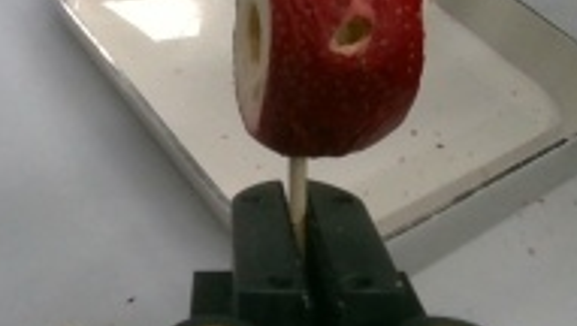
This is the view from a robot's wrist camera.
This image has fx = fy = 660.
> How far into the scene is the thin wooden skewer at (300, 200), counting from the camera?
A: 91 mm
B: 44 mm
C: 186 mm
A
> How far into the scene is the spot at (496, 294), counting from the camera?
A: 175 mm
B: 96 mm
A
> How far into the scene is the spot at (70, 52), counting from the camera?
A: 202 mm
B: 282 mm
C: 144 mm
A
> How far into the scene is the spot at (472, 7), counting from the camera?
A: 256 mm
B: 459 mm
A
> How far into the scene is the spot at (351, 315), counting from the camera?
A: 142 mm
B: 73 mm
B
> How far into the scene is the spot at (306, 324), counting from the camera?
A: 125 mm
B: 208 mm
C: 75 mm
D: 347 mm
C
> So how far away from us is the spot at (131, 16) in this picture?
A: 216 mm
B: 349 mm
A
